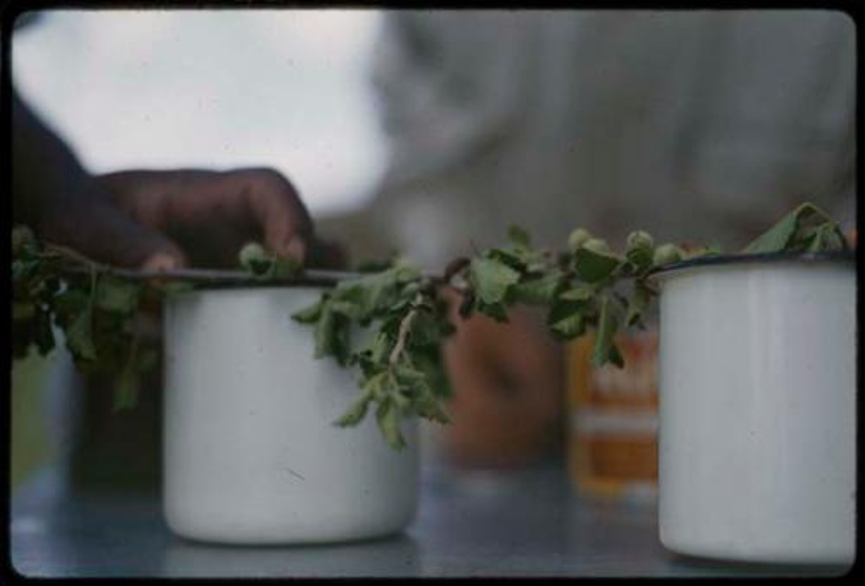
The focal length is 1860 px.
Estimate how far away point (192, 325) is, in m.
0.641
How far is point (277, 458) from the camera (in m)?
0.626
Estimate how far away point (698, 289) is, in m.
0.555
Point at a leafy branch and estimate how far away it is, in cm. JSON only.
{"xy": [372, 306], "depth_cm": 60.7}
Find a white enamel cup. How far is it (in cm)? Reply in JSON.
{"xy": [760, 410], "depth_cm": 54.2}
